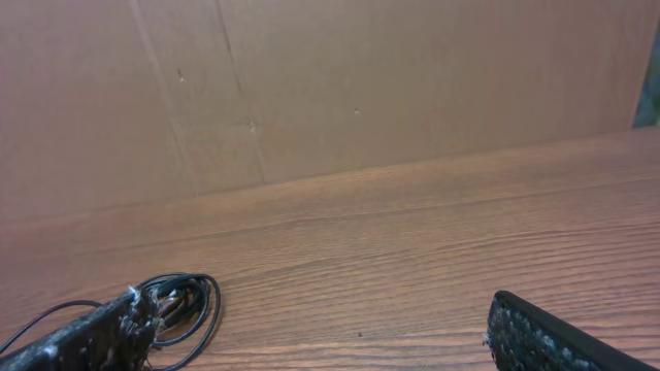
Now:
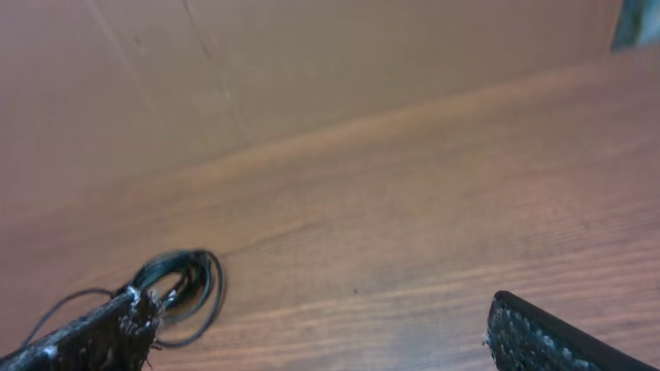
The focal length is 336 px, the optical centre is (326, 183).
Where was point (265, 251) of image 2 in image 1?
[268, 284]
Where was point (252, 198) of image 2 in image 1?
[262, 230]
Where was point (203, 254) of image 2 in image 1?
[204, 278]
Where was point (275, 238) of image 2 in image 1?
[281, 271]
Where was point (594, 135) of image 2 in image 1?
[619, 202]
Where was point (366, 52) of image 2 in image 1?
[390, 104]
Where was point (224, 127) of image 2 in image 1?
[244, 161]
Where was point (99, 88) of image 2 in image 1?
[134, 111]
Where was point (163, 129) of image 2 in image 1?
[186, 156]
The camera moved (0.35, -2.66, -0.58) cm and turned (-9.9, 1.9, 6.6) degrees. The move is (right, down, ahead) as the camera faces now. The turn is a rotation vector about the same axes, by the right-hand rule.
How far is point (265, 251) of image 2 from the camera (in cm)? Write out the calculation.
In image 1: (268, 284)
Lens distortion: small
With the camera's turn undone = (268, 284) rotated by (9.9, -1.9, -6.6) degrees = (267, 230)
Parallax in y = 230 - 251 = -21 px
Pixels from centre = 230 - 183 = 47 px
Depth = (focal length * move down - pixels from centre * move ahead) / parallax = (336 * (-2.66) - 47 * (-0.58)) / (-21) = (-893.76 - (-27.26)) / (-21) = -866.5 / (-21) = 41.3 cm
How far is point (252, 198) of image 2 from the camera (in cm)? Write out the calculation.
In image 1: (262, 230)
Lens distortion: small
With the camera's turn undone = (262, 230) rotated by (9.9, -1.9, -6.6) degrees = (254, 180)
Parallax in y = 180 - 198 = -18 px
Pixels from centre = 180 - 183 = -3 px
Depth = (focal length * move down - pixels from centre * move ahead) / parallax = (336 * (-2.66) - (-3) * (-0.58)) / (-18) = (-893.76 - 1.74) / (-18) = -895.5 / (-18) = 49.8 cm
